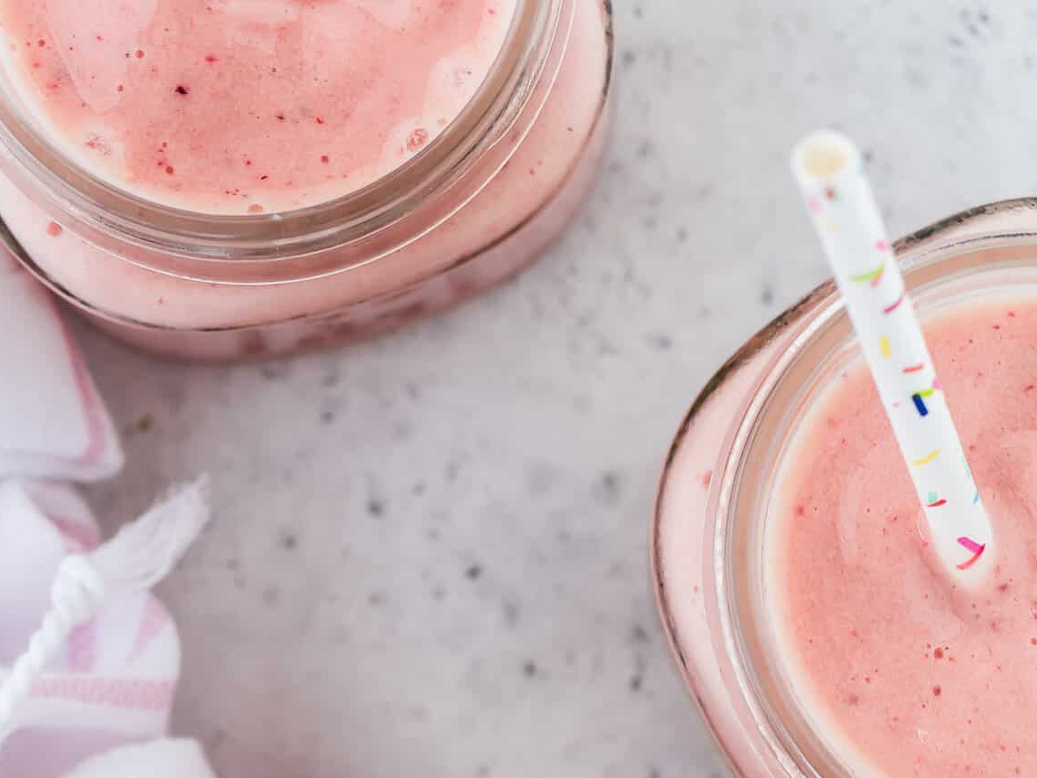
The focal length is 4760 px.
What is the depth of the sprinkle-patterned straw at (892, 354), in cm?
45.0
